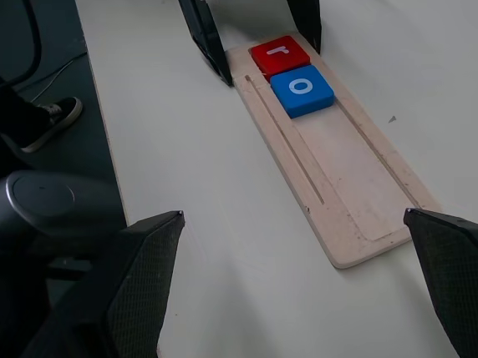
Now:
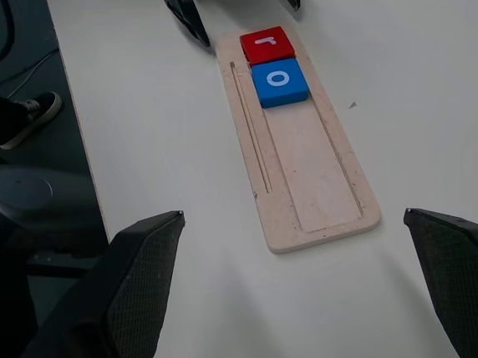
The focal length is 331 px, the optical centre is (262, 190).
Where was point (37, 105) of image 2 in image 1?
[58, 109]
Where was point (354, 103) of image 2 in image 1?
[394, 118]
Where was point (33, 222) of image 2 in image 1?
[54, 228]
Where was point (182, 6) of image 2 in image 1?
moved
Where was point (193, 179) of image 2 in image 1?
[225, 192]
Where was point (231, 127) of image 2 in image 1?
[265, 138]
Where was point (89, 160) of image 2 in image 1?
[117, 170]
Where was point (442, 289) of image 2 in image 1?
on the gripper
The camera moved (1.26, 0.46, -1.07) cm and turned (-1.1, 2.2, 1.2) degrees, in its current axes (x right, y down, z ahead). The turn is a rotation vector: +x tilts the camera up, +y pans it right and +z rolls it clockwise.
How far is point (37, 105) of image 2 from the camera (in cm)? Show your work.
Match in image 1: (58, 109)
Lens distortion: small
Corrected for the turn = (58, 109) rotated by (1.1, -2.2, -1.2) degrees = (37, 105)
Parallax in x = 37 − 37 = 0 px, too small to triangulate
Depth by eye ≈ 106.9 cm
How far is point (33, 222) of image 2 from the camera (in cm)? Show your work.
Match in image 1: (54, 228)
Lens distortion: small
Corrected for the turn = (54, 228) rotated by (1.1, -2.2, -1.2) degrees = (37, 227)
Parallax in y = 227 − 222 = 5 px, too small to triangulate
Depth by eye ≈ 33.5 cm
